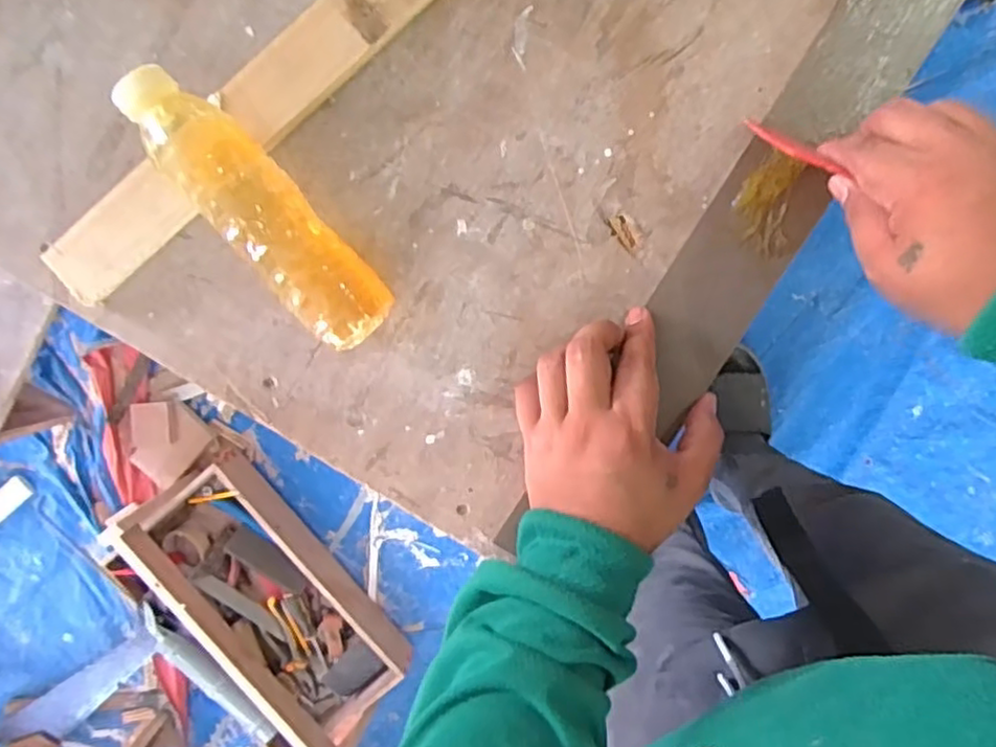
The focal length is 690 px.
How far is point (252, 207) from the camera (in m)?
0.369
